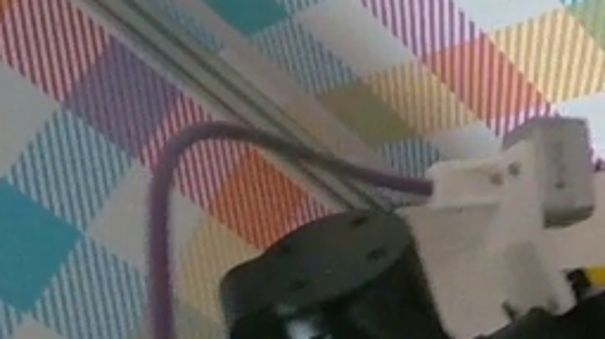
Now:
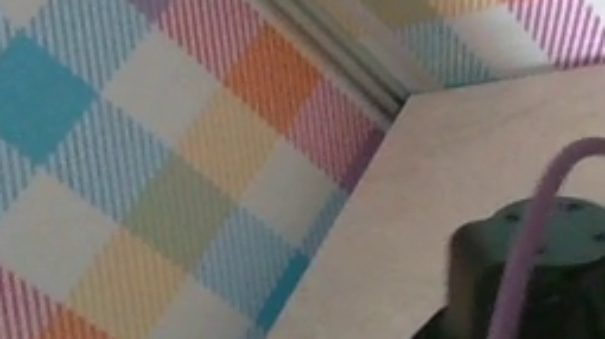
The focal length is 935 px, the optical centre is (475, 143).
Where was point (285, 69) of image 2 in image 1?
[269, 192]
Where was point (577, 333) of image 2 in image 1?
moved
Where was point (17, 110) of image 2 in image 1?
[1, 258]
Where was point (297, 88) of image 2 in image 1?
[282, 210]
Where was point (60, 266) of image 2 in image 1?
out of view
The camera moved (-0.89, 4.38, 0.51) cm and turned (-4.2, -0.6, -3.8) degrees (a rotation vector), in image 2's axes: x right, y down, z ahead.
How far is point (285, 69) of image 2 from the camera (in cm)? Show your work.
Match in image 1: (269, 192)
Lens distortion: small
Corrected for the turn = (269, 192) rotated by (4.2, 0.6, 3.8) degrees = (279, 110)
Parallax in y = 110 − 69 = 41 px
Pixels from centre = 110 − 143 = -33 px
Depth = (focal length × move down − pixels from centre × move ahead) / parallax = (935 × 4.38 − (-33) × 0.51) / 41 = (4095.3 − (-16.83)) / 41 = 4112.13 / 41 = 100.3 cm
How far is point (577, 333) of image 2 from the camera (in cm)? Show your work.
Match in image 1: it moved, so can't triangulate
Estimated depth ≈ 36.3 cm
